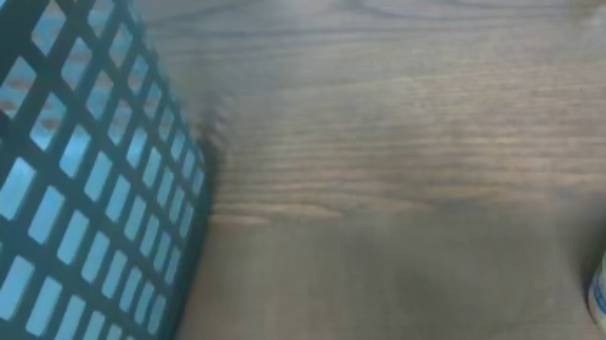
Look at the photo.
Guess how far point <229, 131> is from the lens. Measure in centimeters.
Roughly 52.9cm.
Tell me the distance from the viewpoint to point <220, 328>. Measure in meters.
Roughly 0.423m.
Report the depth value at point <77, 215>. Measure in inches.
Roughly 11.5in.
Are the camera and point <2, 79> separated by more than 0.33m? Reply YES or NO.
NO.
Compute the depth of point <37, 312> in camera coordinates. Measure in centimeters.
Roughly 26.7cm.
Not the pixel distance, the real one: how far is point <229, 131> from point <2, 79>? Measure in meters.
Roughly 0.300m.
